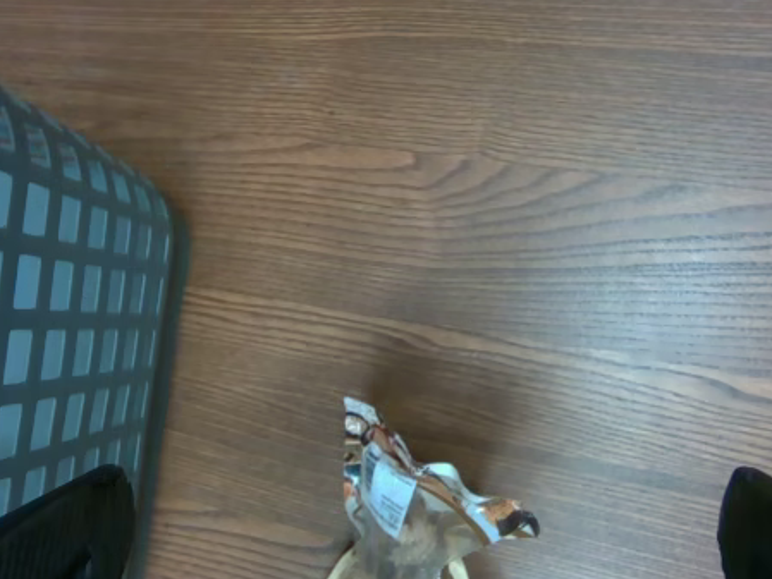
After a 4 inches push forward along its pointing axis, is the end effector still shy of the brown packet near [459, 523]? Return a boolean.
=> true
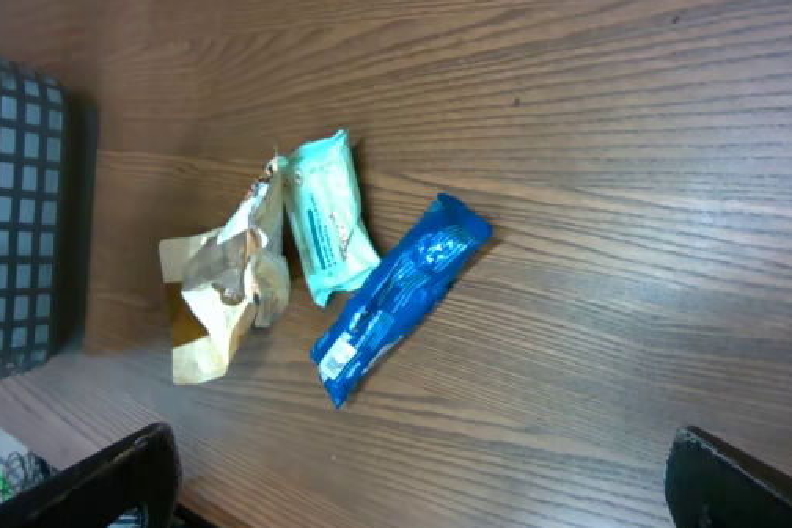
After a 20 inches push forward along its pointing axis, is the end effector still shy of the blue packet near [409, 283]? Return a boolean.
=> false
